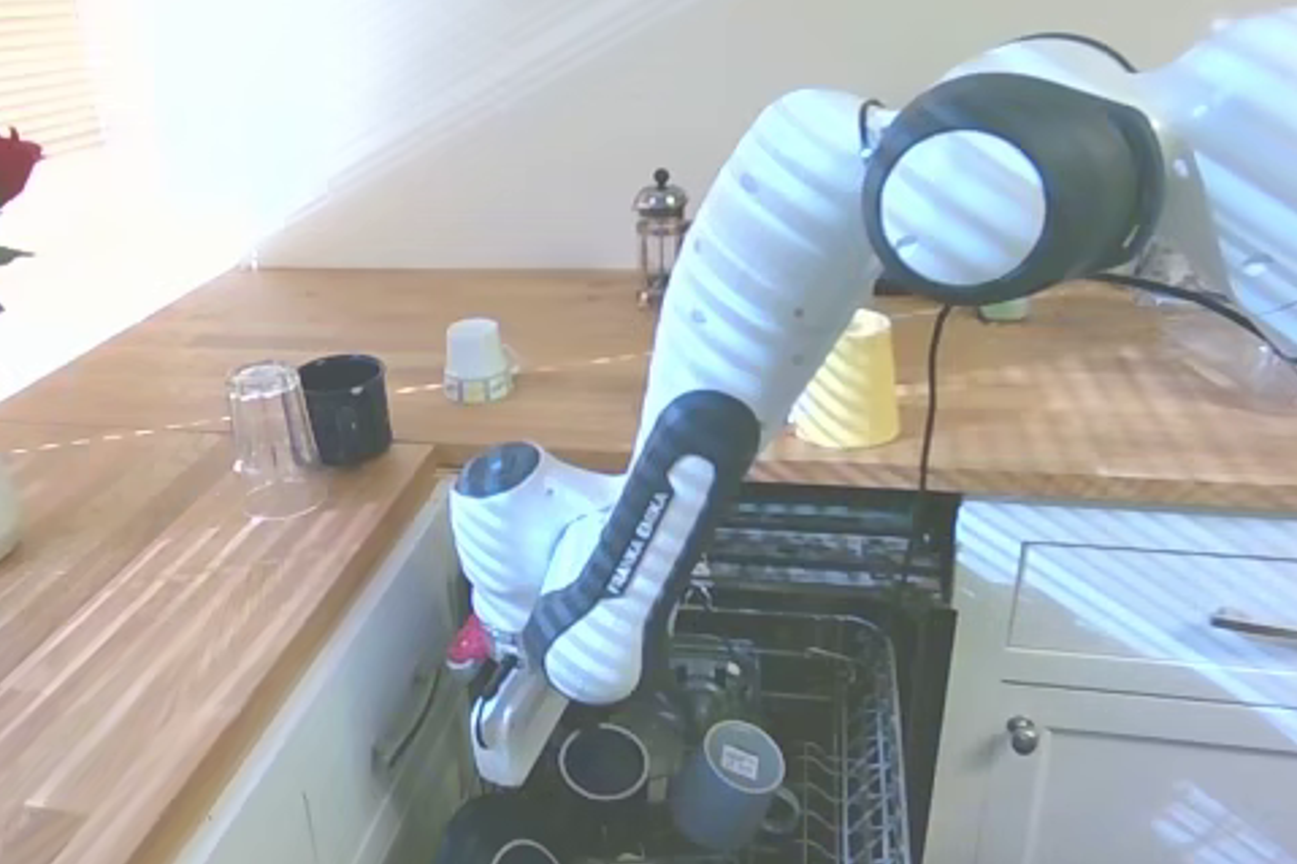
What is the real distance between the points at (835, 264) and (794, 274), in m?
0.022
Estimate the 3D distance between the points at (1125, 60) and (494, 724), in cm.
60.5
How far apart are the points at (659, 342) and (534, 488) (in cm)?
16.9
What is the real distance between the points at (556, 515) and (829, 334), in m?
0.251
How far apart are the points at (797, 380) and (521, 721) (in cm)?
37.9
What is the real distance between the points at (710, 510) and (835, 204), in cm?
19.4
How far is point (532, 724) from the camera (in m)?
0.867
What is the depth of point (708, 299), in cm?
62.5
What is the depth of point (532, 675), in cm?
86.0
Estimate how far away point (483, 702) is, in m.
0.824
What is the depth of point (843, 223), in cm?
57.6
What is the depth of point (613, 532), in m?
0.672
